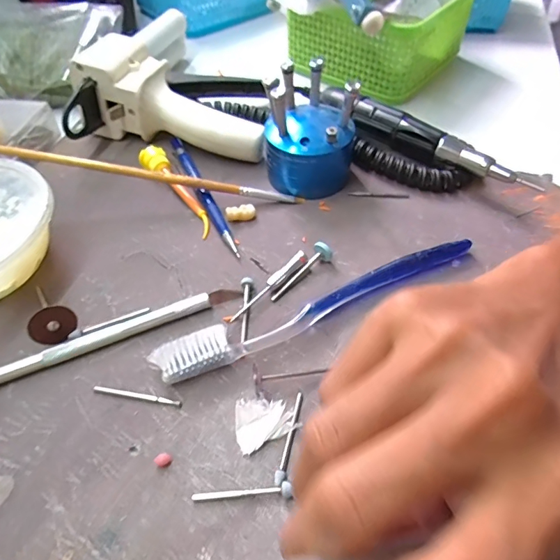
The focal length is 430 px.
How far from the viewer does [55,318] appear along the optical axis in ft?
0.72

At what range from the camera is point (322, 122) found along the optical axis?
0.28m

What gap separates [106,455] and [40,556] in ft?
0.14

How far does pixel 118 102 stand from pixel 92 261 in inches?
5.21

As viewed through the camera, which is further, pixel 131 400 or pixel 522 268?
pixel 131 400

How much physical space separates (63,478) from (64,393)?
0.04 metres

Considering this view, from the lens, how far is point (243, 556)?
0.541 ft

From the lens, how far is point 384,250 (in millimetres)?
264

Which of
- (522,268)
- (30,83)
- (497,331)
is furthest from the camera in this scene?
(30,83)

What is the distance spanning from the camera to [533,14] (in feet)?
1.52

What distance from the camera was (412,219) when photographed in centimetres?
28.1

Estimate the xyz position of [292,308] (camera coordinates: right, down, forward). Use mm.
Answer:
(7, 16, 237)

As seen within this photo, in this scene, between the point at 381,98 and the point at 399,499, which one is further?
the point at 381,98

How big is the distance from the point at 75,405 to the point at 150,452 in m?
0.05

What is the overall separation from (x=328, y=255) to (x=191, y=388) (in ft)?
0.35

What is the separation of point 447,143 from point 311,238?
11.5 centimetres

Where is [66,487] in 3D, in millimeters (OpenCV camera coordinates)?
(-91, 88, 182)

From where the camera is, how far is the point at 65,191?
0.31m

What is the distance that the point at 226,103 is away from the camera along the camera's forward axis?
35.5 cm

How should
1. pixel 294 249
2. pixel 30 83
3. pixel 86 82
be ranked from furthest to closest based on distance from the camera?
pixel 30 83 > pixel 86 82 > pixel 294 249

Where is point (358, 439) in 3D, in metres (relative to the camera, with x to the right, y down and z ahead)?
(0.021, 0.042, 0.113)

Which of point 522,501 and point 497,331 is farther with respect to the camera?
point 497,331

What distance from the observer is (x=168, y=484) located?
0.18 meters
